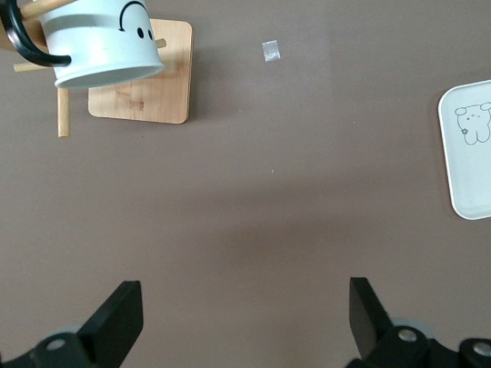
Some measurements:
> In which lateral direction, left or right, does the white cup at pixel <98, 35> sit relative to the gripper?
That's left.
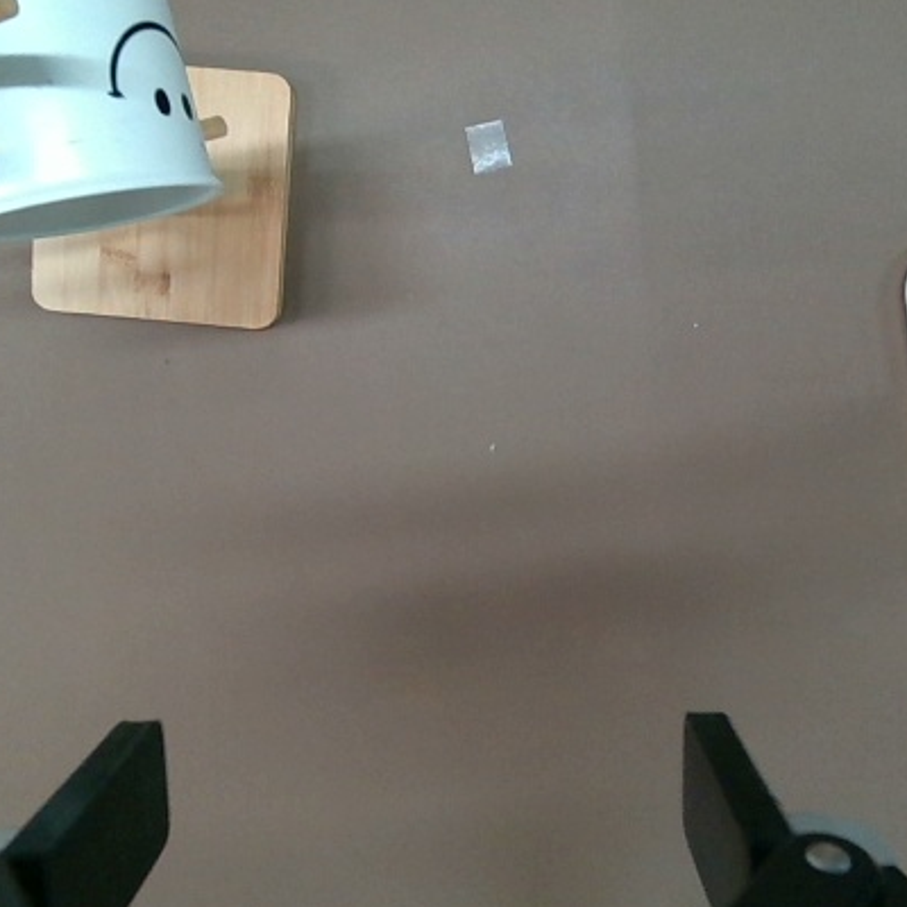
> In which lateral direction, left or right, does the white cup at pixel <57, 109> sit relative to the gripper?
That's left.
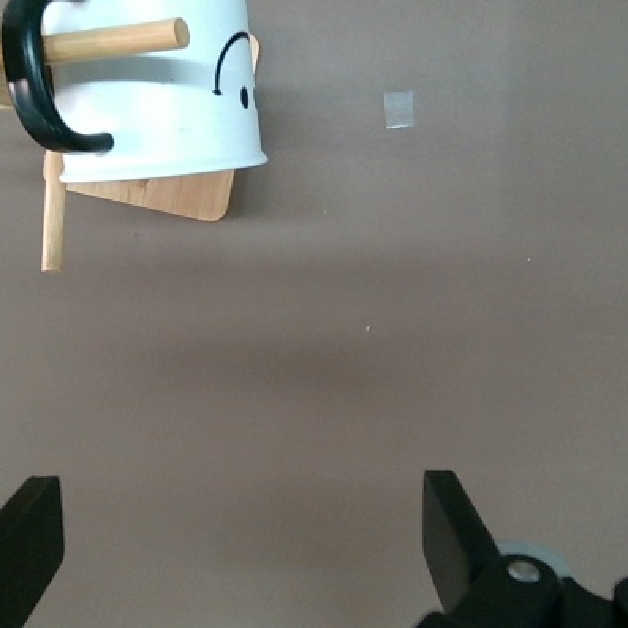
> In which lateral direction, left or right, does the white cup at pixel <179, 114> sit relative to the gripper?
That's left.
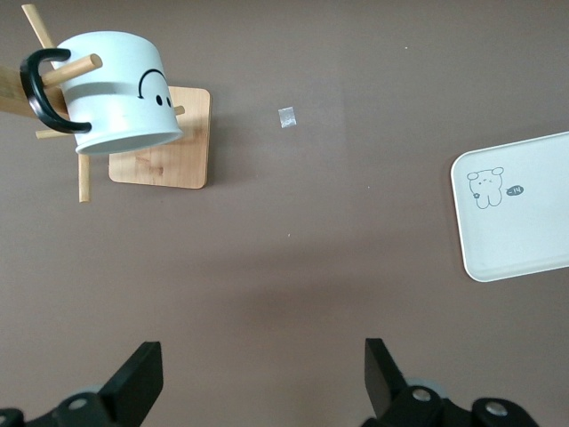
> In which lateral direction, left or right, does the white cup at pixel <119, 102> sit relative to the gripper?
That's left.
